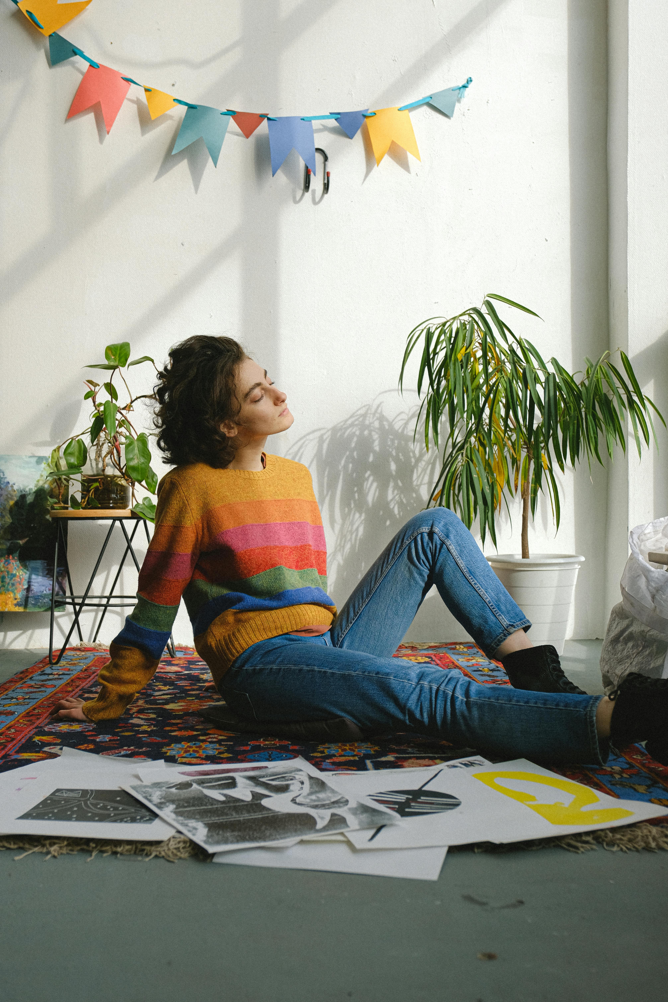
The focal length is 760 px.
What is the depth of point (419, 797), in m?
0.974
